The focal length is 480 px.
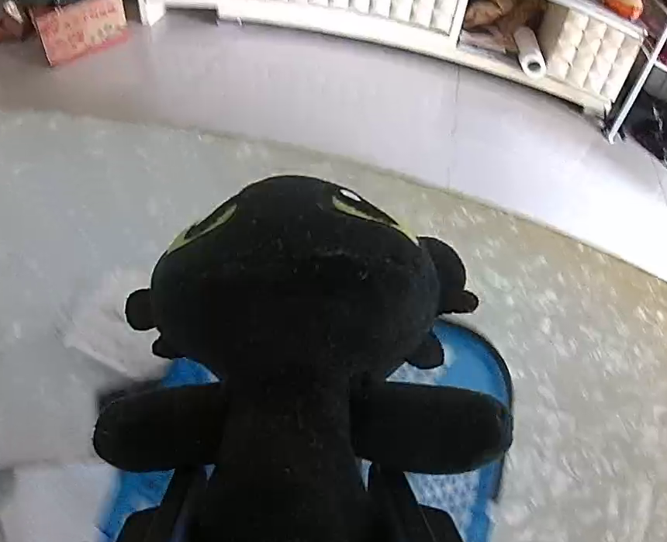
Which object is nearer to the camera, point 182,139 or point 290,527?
point 290,527

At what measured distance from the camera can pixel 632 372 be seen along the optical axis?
0.420m

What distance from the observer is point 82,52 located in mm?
1343

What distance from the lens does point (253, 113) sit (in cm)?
120.2

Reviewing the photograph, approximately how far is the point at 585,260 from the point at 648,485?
0.254 metres

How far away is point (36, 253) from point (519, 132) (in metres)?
1.294

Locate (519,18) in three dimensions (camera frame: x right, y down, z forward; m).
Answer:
(0.667, -0.918, 1.428)

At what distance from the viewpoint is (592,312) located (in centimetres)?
45.1

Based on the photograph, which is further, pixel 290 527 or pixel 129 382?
pixel 129 382

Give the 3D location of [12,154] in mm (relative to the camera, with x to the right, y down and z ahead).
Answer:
(-401, -167, 496)

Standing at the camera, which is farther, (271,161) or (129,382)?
(271,161)

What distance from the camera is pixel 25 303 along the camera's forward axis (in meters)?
0.382

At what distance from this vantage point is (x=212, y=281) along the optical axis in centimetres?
11.2

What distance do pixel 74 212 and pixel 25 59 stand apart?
1466mm

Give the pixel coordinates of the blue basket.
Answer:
(471, 378)

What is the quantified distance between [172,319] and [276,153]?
42.8 centimetres

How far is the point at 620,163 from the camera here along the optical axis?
4.351 ft

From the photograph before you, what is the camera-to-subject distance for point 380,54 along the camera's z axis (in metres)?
1.437
